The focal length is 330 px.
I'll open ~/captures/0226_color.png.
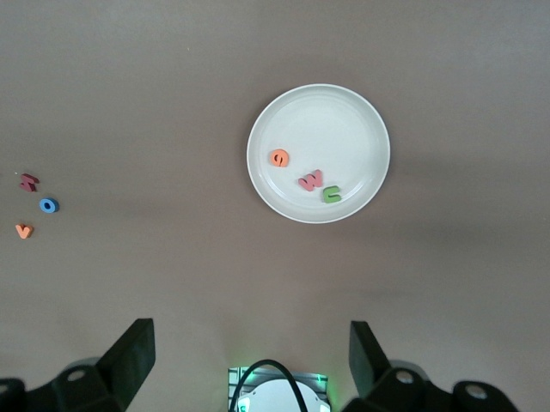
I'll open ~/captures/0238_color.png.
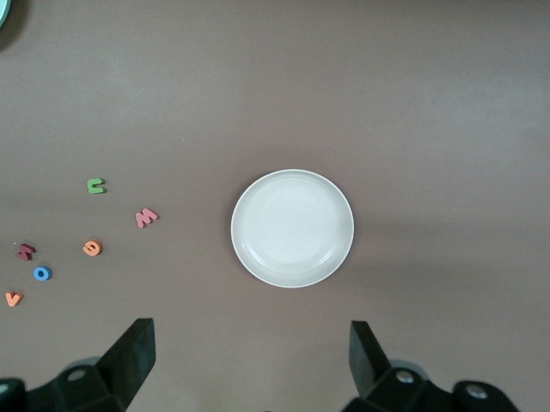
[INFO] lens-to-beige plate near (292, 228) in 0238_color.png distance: 56 cm
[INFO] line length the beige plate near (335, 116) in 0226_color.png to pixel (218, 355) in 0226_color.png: 49 cm
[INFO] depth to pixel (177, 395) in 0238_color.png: 62 cm
